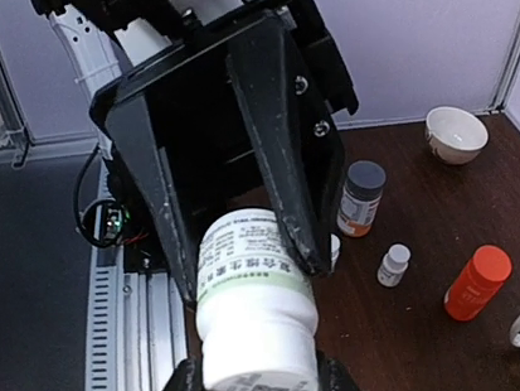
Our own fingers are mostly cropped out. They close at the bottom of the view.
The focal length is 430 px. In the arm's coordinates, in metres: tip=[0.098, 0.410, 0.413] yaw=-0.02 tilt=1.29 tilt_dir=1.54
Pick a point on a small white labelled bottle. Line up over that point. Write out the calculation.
Small white labelled bottle: pixel (256, 312)
Spot straight below the gripper: (259, 377)
Gap right in the image ≈ -0.001 m
Gap up in the image ≈ 0.007 m
Image right, in the arm's axes = (cos(yaw), sin(yaw)) = (cos(-0.02), sin(-0.02)) = (1.000, -0.020)
Image up, in the arm's axes = (-sin(yaw), cos(yaw)) = (0.020, 1.000)
Move = gap right · image right + gap up · image up = -0.001 · (1.000, -0.020) + 0.007 · (0.020, 1.000) = (-0.001, 0.007) m
Goal = tip + move = (0.098, 0.410) + (-0.001, 0.007) = (0.097, 0.417) m
Length of the move = √((-0.001)² + 0.007²) = 0.007 m
Already lined up (within 0.02 m)? 0.007 < 0.02, so yes
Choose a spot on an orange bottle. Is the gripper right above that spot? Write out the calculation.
Orange bottle: pixel (489, 270)
Spot straight below the gripper: (259, 377)
Gap right in the image ≈ 0.278 m
Gap up in the image ≈ 0.203 m
Image right, in the arm's axes = (cos(yaw), sin(yaw)) = (cos(-0.02), sin(-0.02)) = (1.000, -0.020)
Image up, in the arm's axes = (-sin(yaw), cos(yaw)) = (0.020, 1.000)
Move = gap right · image right + gap up · image up = 0.278 · (1.000, -0.020) + 0.203 · (0.020, 1.000) = (0.282, 0.197) m
Goal = tip + move = (0.098, 0.410) + (0.282, 0.197) = (0.380, 0.607) m
Length of the move = √(0.282² + 0.197²) = 0.344 m
Lined up (within 0.02 m)? 0.344 ≥ 0.02, so no
